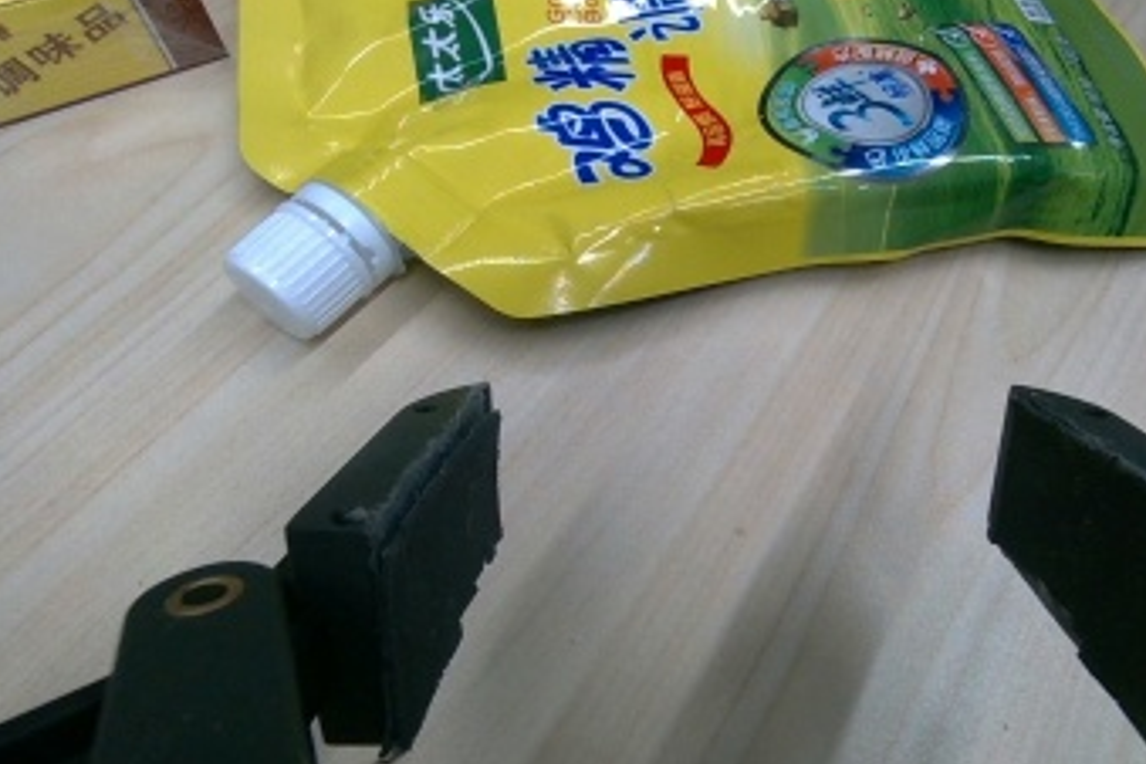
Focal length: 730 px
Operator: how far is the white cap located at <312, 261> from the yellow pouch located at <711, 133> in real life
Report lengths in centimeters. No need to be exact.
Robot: 8 cm
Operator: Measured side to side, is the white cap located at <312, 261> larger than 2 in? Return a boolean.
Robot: false
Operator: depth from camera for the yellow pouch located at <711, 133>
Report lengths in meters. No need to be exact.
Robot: 0.14 m
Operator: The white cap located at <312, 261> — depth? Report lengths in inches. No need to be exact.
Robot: 5 in
